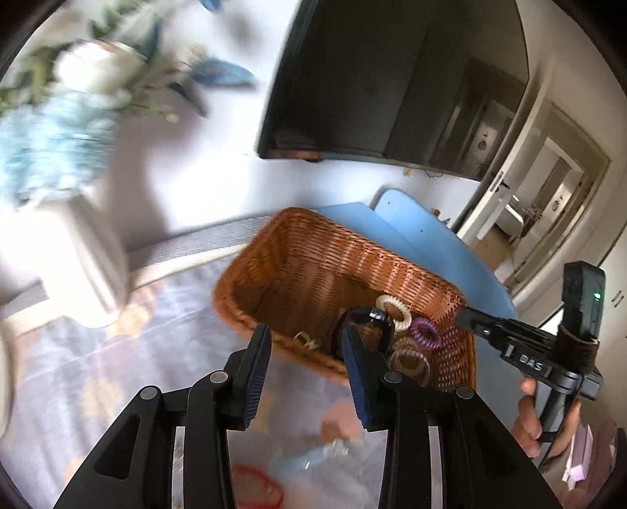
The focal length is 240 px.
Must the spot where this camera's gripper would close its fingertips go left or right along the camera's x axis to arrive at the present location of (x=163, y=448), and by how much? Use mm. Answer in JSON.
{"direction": "left", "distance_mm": 44}

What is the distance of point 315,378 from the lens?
0.762 feet

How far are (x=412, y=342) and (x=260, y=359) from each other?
9.16 inches

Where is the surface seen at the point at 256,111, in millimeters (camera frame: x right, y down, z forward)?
(-61, -185, 238)

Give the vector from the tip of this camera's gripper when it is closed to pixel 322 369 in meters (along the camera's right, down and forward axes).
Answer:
(0.012, 0.045, 0.047)

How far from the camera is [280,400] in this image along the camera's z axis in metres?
0.206

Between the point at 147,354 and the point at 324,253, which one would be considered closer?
the point at 147,354

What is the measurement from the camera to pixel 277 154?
187mm

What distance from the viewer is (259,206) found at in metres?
0.363

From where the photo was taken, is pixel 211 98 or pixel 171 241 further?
pixel 171 241

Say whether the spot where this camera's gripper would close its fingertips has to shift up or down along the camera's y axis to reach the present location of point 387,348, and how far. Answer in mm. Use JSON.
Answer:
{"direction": "down", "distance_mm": 51}

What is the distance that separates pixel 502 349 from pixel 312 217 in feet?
0.869

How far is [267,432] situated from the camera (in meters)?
0.180

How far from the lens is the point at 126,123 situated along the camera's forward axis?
0.153 meters

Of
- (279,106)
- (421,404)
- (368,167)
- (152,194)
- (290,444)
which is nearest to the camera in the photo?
(421,404)

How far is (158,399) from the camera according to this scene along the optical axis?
0.060m

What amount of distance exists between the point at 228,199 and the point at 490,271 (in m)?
0.470

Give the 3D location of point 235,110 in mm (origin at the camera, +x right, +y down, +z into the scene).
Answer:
(-82, -178, 222)

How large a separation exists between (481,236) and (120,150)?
360.1 cm

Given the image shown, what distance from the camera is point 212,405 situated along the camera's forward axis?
0.060 meters

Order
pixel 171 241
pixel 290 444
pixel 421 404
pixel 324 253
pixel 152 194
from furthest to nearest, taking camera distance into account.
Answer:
pixel 324 253 > pixel 171 241 > pixel 152 194 > pixel 290 444 > pixel 421 404

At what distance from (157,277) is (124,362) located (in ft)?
0.350

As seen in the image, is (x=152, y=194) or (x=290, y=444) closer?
(x=290, y=444)

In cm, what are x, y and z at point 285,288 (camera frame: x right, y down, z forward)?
(-2.7, 2.5, 28.4)

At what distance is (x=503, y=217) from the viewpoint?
341.8 centimetres

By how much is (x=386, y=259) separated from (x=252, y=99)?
0.263 metres

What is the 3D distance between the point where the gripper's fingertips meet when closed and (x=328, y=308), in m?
0.158
